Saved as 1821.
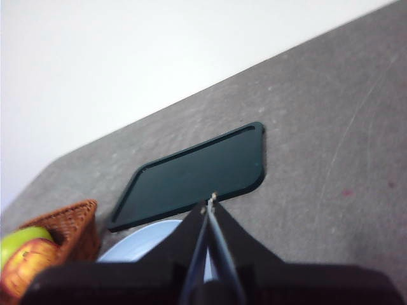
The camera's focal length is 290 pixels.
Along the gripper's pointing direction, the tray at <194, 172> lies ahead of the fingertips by 30.2 cm.
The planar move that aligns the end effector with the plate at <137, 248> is 8.7 cm left and 16.3 cm down.
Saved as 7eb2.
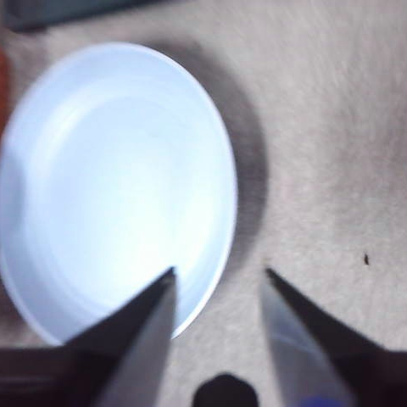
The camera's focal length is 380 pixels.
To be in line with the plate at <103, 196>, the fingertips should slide 8.2 cm left.
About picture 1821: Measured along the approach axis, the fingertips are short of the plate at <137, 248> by 17.8 cm.
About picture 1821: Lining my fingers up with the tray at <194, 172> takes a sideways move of 2.3 cm left.
